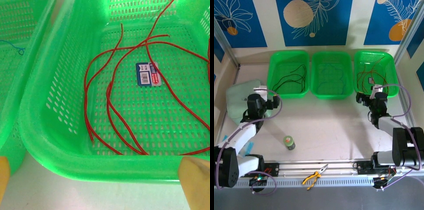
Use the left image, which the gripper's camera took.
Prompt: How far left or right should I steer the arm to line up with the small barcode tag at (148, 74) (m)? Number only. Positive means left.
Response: -0.086

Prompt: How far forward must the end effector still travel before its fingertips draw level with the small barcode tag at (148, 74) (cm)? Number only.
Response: 19.6

